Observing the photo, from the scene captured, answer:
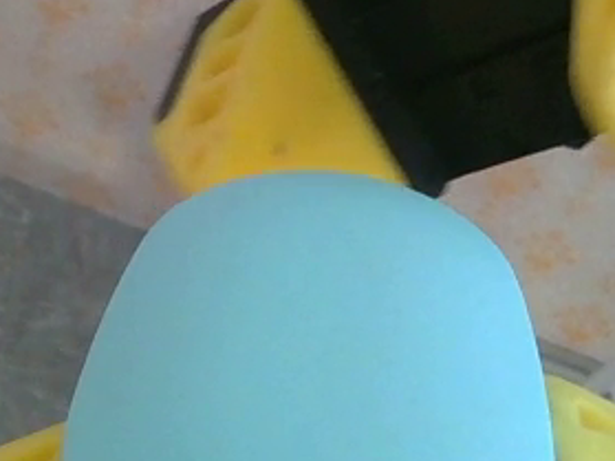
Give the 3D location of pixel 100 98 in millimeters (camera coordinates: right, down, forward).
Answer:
(-190, -121, 782)

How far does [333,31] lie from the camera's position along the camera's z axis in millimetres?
180

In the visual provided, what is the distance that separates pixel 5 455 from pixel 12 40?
0.74 meters

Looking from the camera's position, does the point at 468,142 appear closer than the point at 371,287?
No

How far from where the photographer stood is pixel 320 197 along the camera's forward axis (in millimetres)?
90

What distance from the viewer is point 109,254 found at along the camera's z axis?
75.2cm

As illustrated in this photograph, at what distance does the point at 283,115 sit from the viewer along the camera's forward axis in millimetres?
157

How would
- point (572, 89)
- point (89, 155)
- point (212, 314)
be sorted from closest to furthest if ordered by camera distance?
point (212, 314) → point (572, 89) → point (89, 155)

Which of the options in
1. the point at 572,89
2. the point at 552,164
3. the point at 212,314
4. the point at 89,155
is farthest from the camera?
the point at 89,155

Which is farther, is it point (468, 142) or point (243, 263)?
point (468, 142)

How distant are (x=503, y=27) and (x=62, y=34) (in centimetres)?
63.7

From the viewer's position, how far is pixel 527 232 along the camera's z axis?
0.81m

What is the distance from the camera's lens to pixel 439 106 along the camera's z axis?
0.19 meters

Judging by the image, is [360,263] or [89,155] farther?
[89,155]

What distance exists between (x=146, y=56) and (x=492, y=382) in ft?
2.35

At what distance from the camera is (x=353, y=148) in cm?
17.2

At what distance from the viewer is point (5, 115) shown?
0.81m

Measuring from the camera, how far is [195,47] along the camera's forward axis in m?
0.17

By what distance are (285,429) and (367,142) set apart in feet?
0.38

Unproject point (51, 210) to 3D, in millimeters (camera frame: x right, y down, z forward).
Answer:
(-226, -18, 766)

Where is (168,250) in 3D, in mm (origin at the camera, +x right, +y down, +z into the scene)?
(-13, 2, 84)
